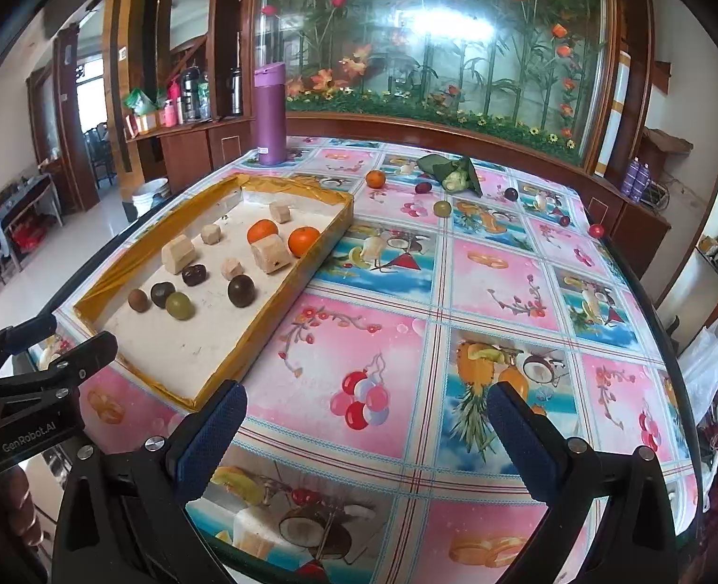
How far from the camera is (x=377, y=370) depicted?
0.678 ft

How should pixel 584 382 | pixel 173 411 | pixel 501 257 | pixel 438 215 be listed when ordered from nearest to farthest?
pixel 173 411 < pixel 584 382 < pixel 501 257 < pixel 438 215

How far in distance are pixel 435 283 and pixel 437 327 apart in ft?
0.193

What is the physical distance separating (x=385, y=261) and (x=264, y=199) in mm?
201

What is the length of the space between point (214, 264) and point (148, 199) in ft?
5.678

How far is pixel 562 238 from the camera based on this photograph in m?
0.395

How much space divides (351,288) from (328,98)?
133.1 cm

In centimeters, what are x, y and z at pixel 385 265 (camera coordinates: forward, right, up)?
(30.2, 2.8, 2.8)

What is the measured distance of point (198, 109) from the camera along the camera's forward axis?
1.307 metres

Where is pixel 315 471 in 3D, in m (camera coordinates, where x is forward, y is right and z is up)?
(0.147, -0.026, -0.106)

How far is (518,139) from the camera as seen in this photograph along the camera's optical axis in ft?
3.564

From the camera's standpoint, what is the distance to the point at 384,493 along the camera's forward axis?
5.41 inches

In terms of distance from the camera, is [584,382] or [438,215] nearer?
[584,382]

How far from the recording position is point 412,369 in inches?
8.20

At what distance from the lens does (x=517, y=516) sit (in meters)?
0.118

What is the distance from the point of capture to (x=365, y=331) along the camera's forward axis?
23.4 centimetres

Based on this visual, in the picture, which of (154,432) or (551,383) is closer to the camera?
(154,432)
